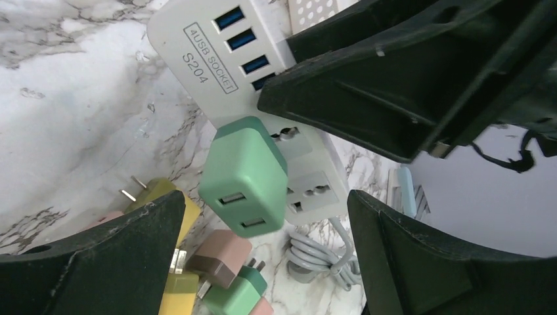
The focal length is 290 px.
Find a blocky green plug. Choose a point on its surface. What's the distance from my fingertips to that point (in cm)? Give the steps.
Where the fingertips would meet: at (267, 197), depth ≈ 14.9 cm
Blocky green plug: at (245, 178), depth ≈ 11.4 cm
Forward = object depth - fingertip depth = 11.4 - 14.9 = -3.5 cm
Right of the fingertips ≈ -0.7 cm
Down from the fingertips ≈ -1.2 cm
Straight-line distance = sqrt(forward^2 + right^2 + down^2) = sqrt((-3.5)^2 + (-0.7)^2 + (-1.2)^2) = 3.8 cm
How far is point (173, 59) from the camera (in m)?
0.125
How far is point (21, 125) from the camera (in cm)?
18.3
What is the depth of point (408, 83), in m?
0.126
